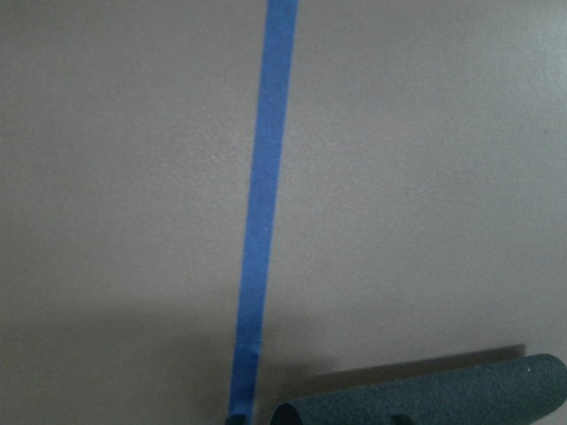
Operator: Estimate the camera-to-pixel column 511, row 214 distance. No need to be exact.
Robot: 207 millimetres
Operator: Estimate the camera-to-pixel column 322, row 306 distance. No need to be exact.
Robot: 166 millimetres
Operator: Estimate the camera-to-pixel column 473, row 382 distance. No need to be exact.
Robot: 192 millimetres
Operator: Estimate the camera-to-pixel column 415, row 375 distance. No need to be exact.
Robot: 204 millimetres
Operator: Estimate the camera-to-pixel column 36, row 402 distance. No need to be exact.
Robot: 124 millimetres
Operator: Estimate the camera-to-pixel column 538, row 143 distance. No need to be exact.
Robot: 203 millimetres
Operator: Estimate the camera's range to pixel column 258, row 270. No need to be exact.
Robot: 148 millimetres
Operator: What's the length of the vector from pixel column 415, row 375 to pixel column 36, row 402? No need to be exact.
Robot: 163 millimetres
